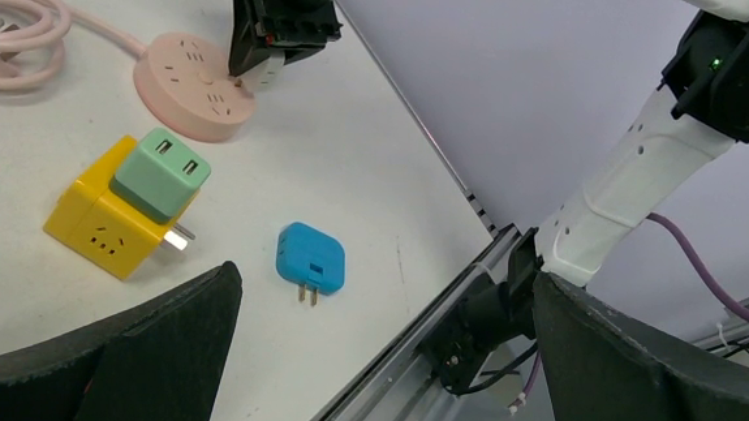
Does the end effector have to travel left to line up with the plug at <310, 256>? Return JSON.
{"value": true}
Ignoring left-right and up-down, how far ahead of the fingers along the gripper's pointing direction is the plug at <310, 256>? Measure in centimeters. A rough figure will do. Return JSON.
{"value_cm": 18}
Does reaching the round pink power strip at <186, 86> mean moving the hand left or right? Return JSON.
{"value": "left"}
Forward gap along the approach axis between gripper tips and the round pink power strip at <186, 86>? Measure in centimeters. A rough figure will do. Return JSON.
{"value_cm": 28}
